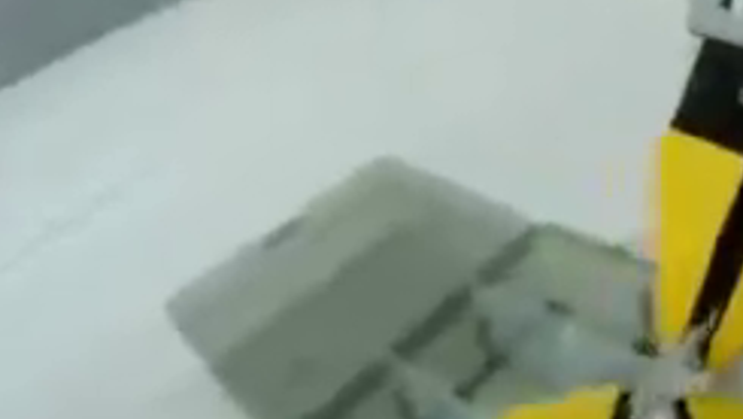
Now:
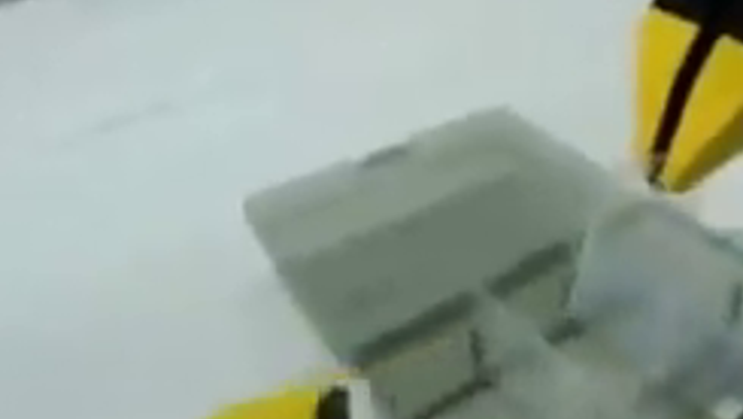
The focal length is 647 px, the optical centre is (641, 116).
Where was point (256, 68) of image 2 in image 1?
[158, 157]
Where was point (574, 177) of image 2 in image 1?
[465, 215]
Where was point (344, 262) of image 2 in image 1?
[263, 349]
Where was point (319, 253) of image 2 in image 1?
[242, 343]
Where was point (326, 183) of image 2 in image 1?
[233, 272]
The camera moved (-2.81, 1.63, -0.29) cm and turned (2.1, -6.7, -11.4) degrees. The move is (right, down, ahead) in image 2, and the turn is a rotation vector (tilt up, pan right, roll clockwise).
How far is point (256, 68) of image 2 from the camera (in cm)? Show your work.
Match in image 1: (158, 157)
Lens distortion: too large to triangulate
Depth ≈ 50.5 cm
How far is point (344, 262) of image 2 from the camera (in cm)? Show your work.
Match in image 1: (263, 349)
Lens distortion: too large to triangulate
Depth ≈ 26.1 cm
